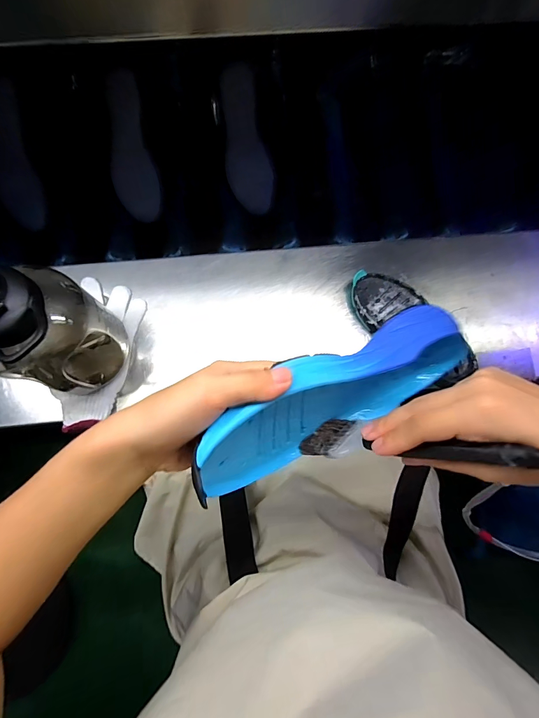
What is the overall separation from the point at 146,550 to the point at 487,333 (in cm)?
60.4

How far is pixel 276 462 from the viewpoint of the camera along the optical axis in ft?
0.93

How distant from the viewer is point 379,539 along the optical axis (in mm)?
416

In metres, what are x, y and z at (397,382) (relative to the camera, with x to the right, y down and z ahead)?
(0.116, 0.022, 0.322)

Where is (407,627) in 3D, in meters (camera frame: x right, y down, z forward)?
(0.085, 0.166, 0.220)

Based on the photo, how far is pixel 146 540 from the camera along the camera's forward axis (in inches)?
20.40

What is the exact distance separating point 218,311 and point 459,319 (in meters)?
0.38

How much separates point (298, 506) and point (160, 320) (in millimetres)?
328

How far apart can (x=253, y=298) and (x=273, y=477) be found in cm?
26.7

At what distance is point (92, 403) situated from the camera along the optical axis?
497 millimetres

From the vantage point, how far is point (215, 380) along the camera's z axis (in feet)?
0.66

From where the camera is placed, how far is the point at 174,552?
1.529 feet

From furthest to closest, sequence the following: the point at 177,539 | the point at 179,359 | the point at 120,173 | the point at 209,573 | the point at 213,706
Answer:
the point at 120,173 → the point at 179,359 → the point at 177,539 → the point at 209,573 → the point at 213,706

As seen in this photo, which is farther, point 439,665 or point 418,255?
point 418,255

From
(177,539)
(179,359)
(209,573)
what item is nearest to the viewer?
(209,573)

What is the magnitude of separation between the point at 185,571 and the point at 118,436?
0.33 metres

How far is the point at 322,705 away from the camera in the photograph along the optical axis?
0.605 feet

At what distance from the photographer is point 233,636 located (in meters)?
0.23

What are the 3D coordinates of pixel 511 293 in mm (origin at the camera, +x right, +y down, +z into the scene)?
(380, -103, 561)

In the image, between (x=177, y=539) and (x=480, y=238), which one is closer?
(x=177, y=539)

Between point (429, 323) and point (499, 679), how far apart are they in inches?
8.95

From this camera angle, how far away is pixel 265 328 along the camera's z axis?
55.1 centimetres

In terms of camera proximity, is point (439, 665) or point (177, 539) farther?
point (177, 539)
